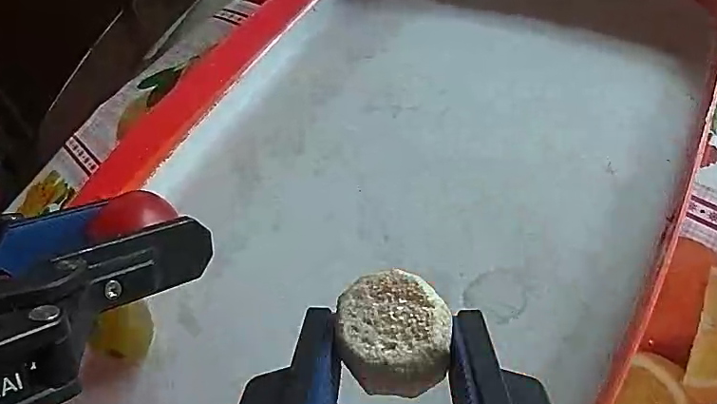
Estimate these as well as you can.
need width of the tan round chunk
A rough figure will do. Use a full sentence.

The estimated width of the tan round chunk is 2 cm.

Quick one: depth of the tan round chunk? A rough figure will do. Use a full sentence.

The tan round chunk is at a depth of 11 cm.

